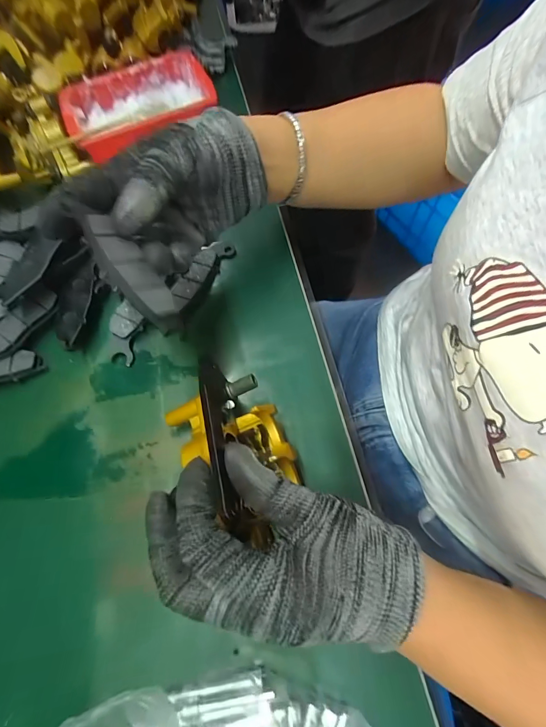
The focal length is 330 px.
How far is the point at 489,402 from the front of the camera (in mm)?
173

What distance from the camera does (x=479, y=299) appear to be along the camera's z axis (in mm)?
181

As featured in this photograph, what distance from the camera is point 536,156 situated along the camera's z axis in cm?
16.3

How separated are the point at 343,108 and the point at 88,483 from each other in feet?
1.188

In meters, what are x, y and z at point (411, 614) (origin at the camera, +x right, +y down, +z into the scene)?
(0.065, 0.117, 0.156)

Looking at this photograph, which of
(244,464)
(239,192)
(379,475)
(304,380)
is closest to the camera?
(244,464)

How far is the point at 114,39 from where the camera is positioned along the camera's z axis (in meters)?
0.356

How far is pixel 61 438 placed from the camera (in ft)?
0.868

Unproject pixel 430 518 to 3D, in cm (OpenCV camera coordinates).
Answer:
(13.4, 13.2, 28.5)

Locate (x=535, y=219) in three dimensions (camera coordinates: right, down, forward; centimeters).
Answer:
(12.7, -7.0, 16.2)

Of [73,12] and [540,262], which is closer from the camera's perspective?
[540,262]

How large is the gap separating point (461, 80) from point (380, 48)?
21.4 cm

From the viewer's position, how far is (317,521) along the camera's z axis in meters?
0.166

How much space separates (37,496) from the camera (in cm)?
25.0

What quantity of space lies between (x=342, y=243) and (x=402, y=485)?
0.578m

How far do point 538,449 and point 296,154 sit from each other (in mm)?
246

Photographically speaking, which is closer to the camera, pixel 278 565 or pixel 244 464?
pixel 278 565

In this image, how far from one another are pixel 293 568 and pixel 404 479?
17.7 cm

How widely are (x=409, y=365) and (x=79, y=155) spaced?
383mm

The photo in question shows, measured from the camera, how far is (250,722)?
19.0 cm

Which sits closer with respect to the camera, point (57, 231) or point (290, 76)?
point (57, 231)

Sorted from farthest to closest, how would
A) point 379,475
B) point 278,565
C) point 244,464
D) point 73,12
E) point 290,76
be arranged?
point 290,76, point 73,12, point 379,475, point 244,464, point 278,565

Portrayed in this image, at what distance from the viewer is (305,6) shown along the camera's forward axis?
0.430 m
